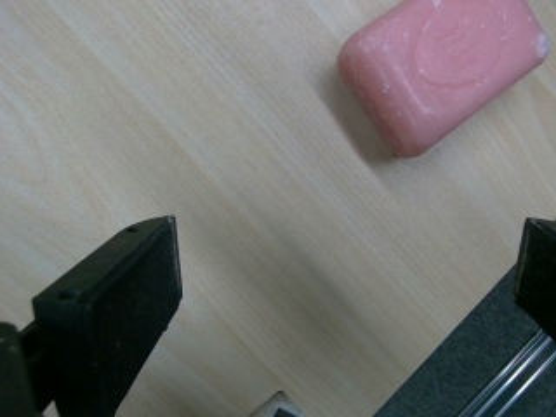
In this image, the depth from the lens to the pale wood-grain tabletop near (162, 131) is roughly 16 cm.
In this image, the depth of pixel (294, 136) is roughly 16 cm.
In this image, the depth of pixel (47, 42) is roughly 15 cm.
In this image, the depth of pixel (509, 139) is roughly 17 cm.
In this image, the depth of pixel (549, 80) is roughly 17 cm.
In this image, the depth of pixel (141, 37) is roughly 16 cm.
